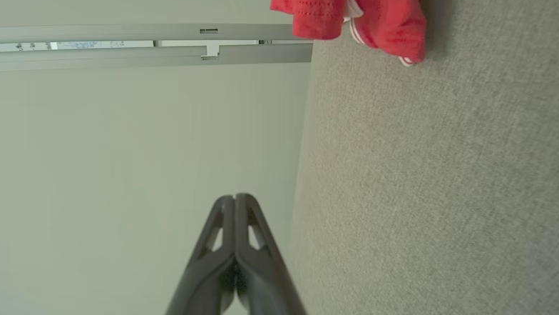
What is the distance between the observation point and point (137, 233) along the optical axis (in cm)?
88.8

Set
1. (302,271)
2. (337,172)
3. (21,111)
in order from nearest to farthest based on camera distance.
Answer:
(337,172) → (302,271) → (21,111)

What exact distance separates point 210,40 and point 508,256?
650 mm

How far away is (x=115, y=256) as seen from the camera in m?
0.913

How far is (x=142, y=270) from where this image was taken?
95.2 centimetres

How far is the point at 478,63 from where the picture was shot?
18.0cm

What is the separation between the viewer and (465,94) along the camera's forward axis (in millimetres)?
188

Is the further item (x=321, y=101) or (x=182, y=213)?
(x=182, y=213)

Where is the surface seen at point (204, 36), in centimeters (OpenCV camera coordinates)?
(-14.9, -24.0, 69.7)

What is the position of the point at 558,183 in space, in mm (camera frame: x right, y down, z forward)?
(105, 10, 148)

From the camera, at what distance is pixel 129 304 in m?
1.008

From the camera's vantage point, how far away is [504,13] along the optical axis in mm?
166

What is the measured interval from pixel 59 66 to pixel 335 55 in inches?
23.02

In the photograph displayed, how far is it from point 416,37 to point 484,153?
0.215ft

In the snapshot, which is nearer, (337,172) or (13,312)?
(337,172)

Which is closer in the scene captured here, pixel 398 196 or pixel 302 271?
pixel 398 196

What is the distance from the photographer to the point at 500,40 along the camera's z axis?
0.168 metres

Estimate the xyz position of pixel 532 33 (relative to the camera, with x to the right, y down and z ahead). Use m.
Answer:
(0.099, -0.049, 0.154)

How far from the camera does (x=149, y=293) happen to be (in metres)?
1.001

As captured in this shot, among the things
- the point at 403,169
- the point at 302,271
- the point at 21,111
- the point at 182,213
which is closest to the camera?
the point at 403,169

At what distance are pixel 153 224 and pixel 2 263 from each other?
1.489ft

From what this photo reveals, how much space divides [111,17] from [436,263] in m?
0.676

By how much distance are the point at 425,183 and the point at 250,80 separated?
58.7 centimetres
